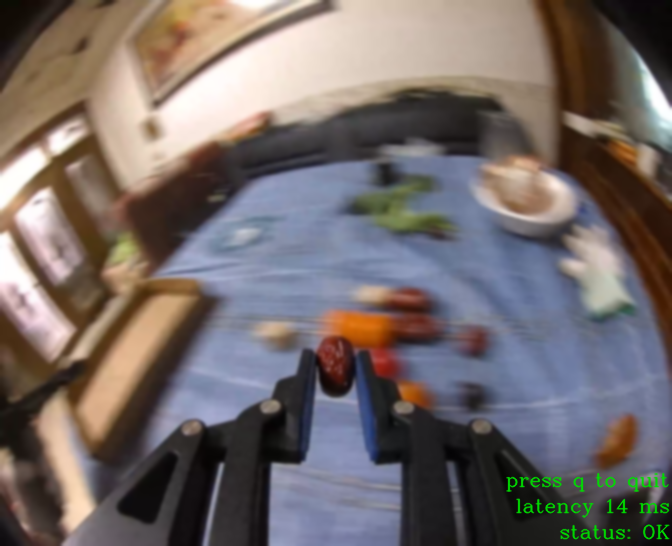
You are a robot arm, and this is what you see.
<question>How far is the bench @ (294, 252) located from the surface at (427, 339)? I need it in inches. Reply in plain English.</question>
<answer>Around 9.6 inches.</answer>
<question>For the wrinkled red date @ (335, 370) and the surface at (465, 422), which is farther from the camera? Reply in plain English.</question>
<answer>The surface at (465, 422) is the more distant one.</answer>
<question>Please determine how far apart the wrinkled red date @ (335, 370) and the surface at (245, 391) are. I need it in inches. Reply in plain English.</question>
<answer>It comes to 6.7 inches.</answer>
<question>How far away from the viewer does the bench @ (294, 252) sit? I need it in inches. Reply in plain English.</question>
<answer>That's 15.5 inches.</answer>
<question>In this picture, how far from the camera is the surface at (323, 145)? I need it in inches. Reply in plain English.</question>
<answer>Around 49.1 inches.</answer>
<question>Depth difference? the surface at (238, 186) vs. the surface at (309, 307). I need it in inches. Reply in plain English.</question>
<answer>About 50.7 inches further away.</answer>
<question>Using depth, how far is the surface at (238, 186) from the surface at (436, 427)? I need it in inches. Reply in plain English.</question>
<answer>That's roughly 71.9 inches.</answer>
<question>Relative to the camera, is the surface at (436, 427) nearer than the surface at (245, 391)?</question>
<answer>Yes</answer>
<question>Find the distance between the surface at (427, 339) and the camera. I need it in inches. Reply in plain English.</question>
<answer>Roughly 9.0 inches.</answer>
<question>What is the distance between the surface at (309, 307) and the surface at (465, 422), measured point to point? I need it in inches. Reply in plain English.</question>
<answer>Just about 8.2 inches.</answer>
